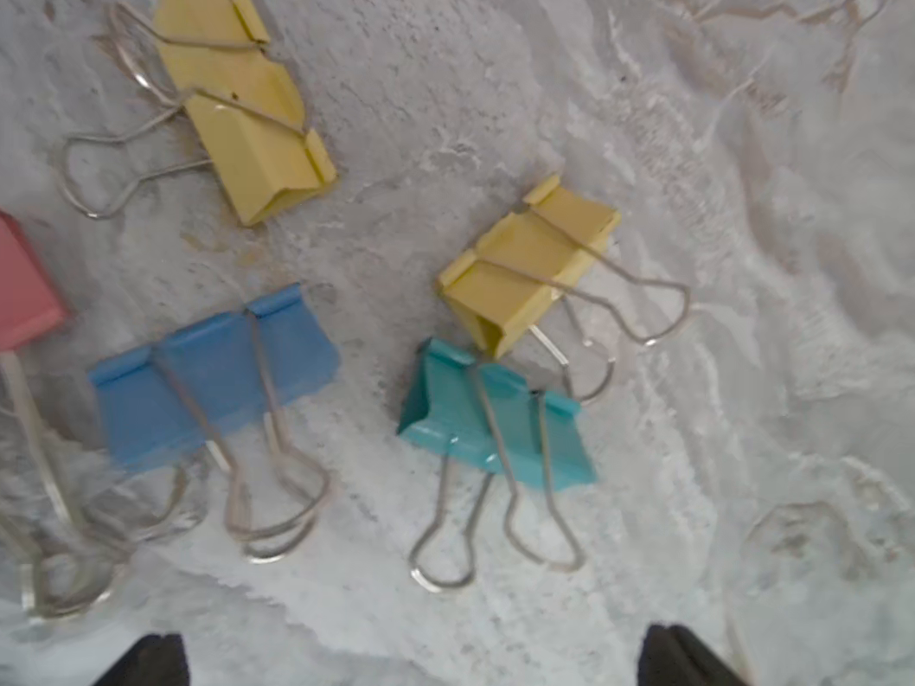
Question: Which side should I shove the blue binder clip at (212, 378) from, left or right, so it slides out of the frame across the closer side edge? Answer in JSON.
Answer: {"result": "right"}

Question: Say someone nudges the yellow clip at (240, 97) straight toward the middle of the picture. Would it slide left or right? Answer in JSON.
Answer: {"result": "right"}

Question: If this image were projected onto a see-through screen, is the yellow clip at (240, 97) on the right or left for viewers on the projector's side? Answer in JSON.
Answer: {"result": "left"}

